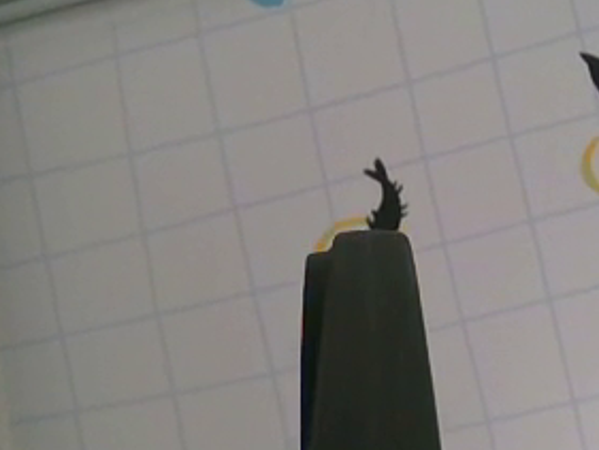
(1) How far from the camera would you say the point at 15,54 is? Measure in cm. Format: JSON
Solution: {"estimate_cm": 78.0}
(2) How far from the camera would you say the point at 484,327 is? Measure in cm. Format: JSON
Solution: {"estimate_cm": 68.2}
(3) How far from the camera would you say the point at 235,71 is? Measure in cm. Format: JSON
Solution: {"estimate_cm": 74.7}
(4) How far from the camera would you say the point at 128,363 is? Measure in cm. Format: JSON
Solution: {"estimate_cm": 72.1}
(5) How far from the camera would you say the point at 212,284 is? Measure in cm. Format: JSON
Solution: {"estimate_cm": 72.1}
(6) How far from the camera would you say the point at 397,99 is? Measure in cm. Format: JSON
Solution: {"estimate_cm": 72.2}
